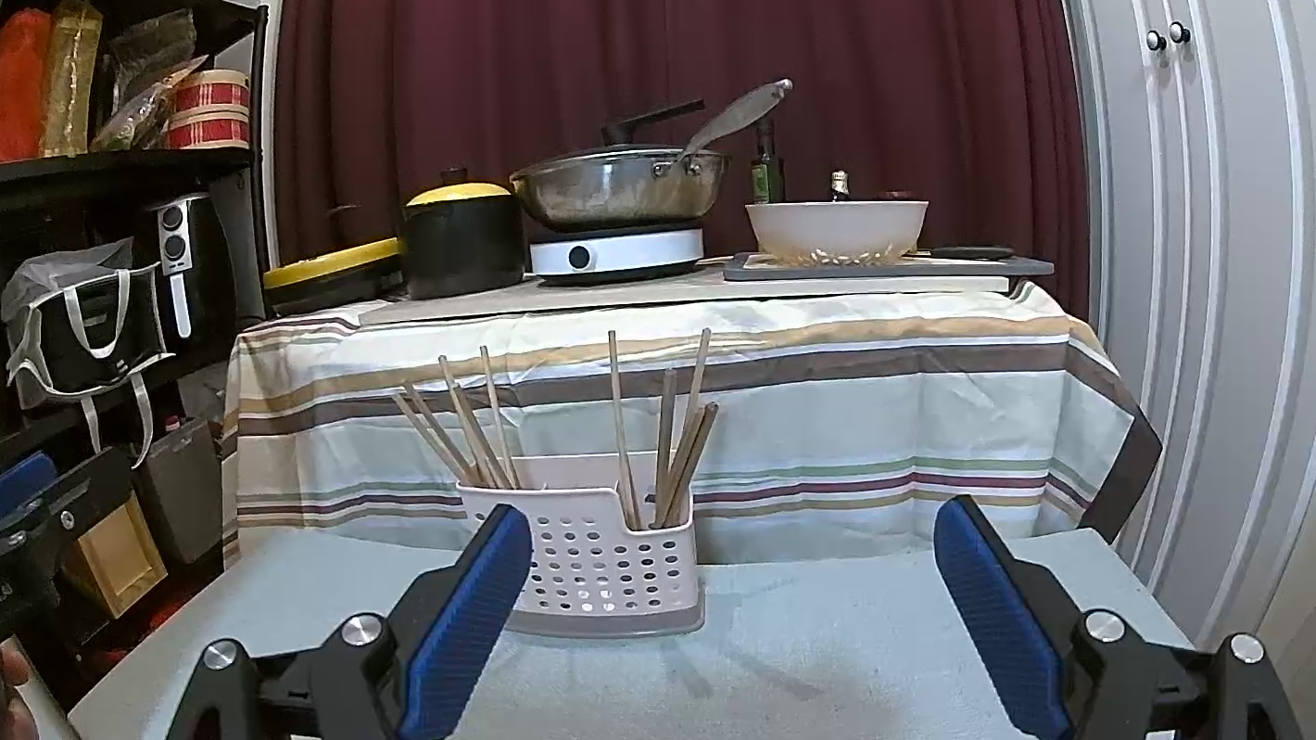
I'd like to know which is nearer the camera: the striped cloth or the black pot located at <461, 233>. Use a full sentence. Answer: In the comparison between the striped cloth and the black pot located at <461, 233>, the closer to the camera is the striped cloth.
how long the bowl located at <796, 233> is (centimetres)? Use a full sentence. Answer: The estimate for the length of the bowl located at <796, 233> is 20.2 centimetres.
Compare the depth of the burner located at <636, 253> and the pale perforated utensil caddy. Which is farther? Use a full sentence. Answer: Between the burner located at <636, 253> and the pale perforated utensil caddy, the object deeper in the scene is the burner.
